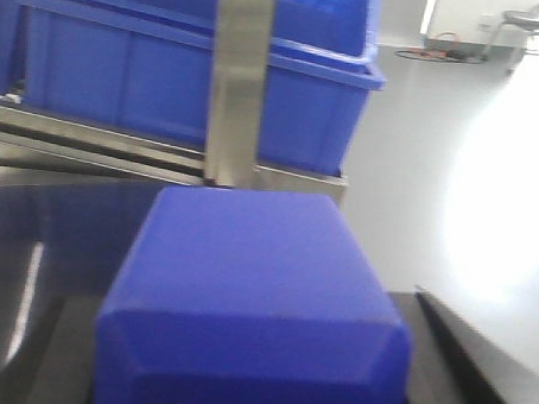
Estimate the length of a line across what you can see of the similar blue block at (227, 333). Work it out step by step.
True size ≈ 3.9 cm
Edges: (96, 333), (407, 333)
Apparent size = 407 - 96 = 311 px
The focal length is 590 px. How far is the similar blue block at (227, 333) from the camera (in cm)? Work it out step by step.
Distance from the camera = focal length × true size / apparent size = 590 × 3.9 / 311 = 7.4 cm
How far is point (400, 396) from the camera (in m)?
0.078
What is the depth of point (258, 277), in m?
0.084
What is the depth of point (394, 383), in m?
0.075
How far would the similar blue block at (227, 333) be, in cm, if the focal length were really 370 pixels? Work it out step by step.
Distance from the camera = focal length × true size / apparent size = 370 × 3.9 / 311 = 4.6 cm
